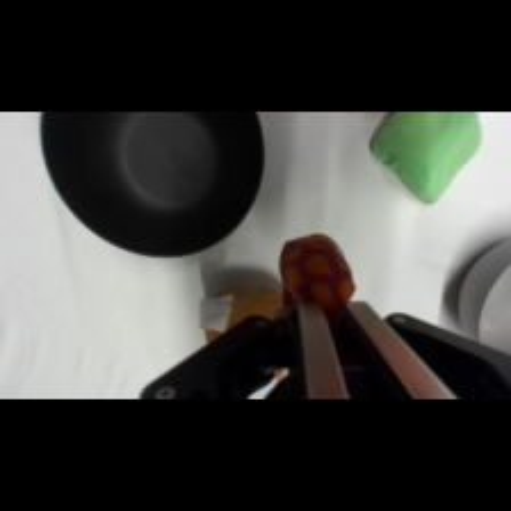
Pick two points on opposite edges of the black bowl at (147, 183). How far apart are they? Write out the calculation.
Actual span ≈ 16.8 cm
Edge pixels: (55, 184), (258, 184)
Span in the image = 258 − 55 = 203 px
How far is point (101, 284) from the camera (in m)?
0.32
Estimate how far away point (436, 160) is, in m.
0.27
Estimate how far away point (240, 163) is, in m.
0.27
